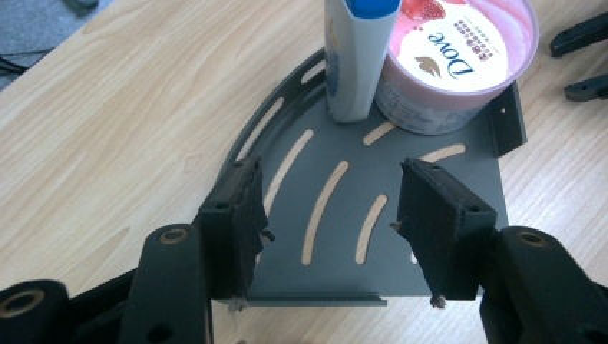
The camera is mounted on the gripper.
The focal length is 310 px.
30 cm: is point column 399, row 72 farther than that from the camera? no
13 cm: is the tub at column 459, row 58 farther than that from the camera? yes
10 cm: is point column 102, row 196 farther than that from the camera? yes
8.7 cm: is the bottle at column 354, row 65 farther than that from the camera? yes
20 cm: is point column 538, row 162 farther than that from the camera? yes
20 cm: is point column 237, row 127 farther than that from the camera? yes
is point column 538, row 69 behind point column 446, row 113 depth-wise yes
